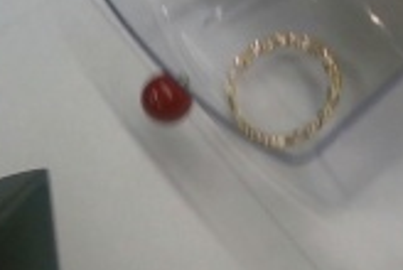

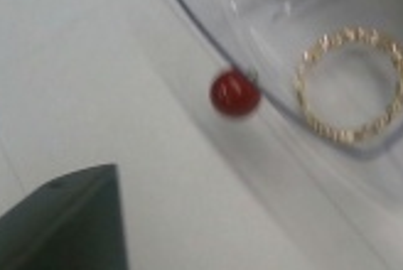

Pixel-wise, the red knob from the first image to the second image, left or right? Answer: right
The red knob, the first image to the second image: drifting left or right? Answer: right
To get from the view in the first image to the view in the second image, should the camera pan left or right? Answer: left
